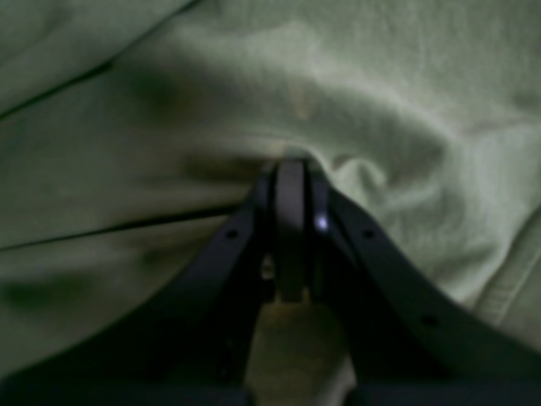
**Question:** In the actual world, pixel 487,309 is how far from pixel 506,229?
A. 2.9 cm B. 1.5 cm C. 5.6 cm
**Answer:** A.

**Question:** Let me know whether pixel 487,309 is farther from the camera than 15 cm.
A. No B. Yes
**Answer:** A.

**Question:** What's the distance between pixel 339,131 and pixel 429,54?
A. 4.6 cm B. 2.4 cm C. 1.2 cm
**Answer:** A.

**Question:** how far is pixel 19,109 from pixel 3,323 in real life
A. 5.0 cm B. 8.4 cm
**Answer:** B.

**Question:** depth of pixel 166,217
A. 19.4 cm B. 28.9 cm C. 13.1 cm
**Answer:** C.

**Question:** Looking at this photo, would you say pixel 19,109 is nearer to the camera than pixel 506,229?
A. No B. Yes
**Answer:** A.

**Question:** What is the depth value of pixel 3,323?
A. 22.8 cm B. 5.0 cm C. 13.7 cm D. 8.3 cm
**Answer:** C.

